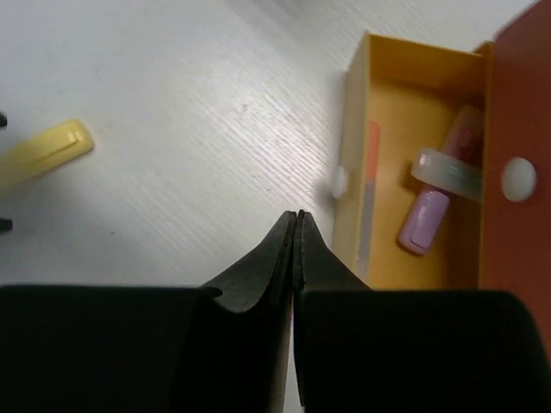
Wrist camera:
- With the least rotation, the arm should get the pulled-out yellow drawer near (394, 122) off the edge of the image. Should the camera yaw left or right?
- left
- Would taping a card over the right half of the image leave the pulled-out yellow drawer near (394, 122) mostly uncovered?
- no
